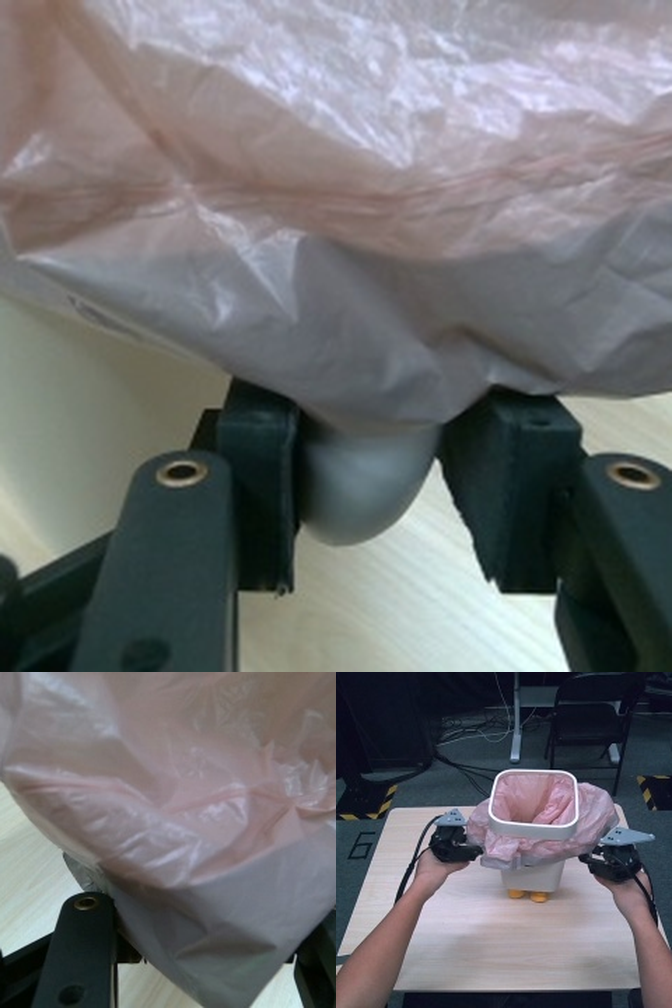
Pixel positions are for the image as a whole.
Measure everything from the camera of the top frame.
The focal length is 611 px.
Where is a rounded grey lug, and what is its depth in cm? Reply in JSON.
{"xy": [356, 491], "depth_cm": 8.8}
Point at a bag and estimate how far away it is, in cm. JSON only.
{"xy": [398, 211], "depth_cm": 7.0}
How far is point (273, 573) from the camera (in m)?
0.081
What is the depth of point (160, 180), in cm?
7.5
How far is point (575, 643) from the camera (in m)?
0.071
